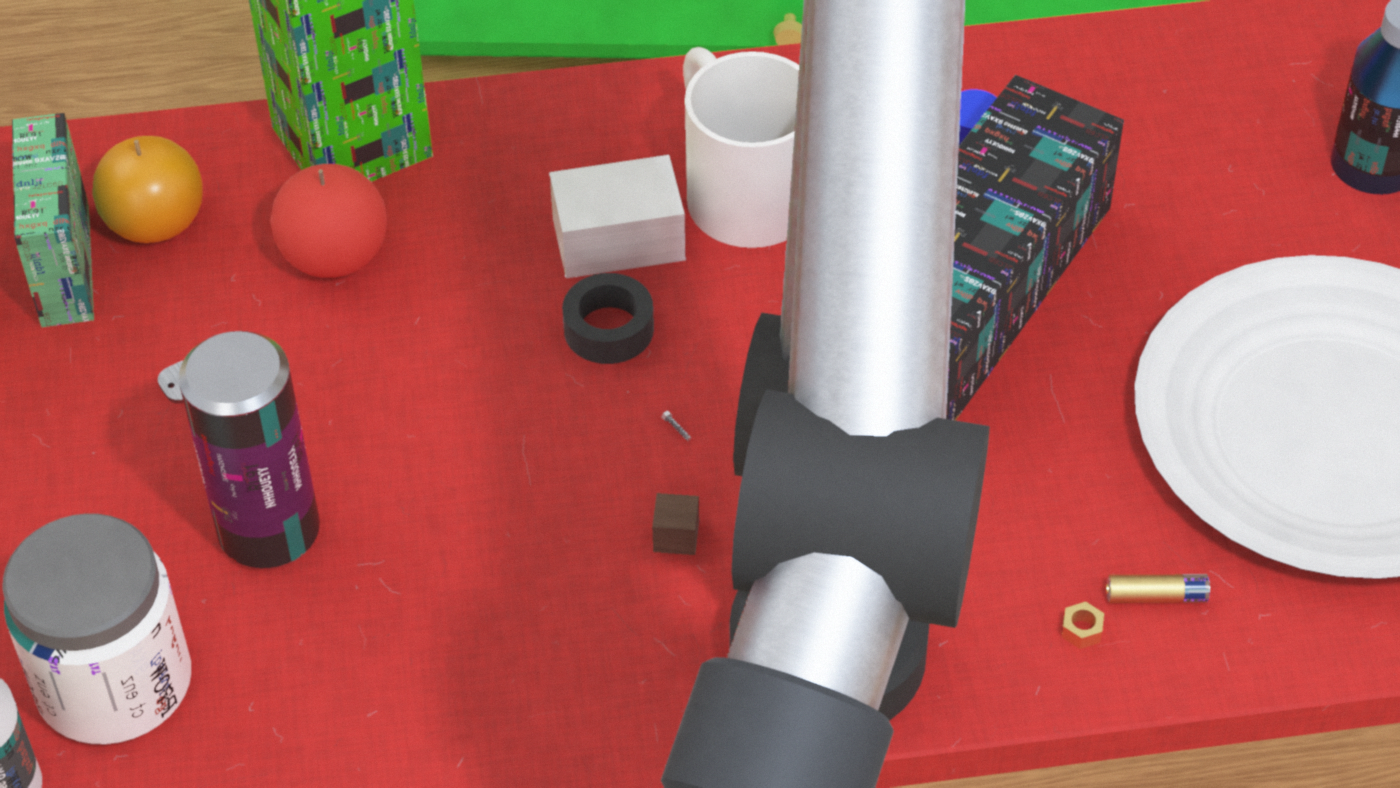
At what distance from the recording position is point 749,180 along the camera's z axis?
149.1 cm

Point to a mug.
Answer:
(734, 172)

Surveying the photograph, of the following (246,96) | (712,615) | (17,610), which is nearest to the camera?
(17,610)

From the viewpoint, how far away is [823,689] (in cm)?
93.4

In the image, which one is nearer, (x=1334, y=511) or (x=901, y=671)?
(x=901, y=671)

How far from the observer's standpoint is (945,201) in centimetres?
97.9

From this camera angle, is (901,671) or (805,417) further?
(901,671)

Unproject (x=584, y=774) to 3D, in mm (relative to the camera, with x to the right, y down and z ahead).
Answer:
(-56, 184, 1316)

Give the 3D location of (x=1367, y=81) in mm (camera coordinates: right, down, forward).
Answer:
(368, -172, 1499)

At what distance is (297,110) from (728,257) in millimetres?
255

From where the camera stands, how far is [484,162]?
5.175 feet

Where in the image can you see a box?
[52,220]

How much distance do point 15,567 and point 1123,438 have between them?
57.4cm

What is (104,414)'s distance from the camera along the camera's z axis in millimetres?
1461

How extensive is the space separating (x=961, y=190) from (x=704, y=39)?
983 mm

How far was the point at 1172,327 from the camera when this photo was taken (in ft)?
4.812

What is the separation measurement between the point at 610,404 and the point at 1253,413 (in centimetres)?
34.4

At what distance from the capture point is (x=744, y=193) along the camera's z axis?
1.499m

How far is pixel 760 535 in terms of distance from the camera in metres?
0.953
